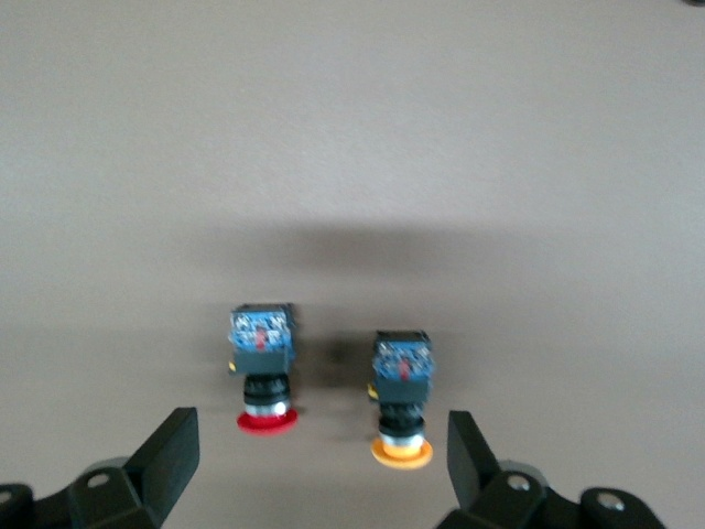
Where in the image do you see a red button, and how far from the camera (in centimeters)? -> [263, 380], 26 cm
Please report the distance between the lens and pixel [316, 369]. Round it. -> 29 cm
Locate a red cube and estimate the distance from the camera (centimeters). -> not in this picture
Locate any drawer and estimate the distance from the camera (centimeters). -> not in the image
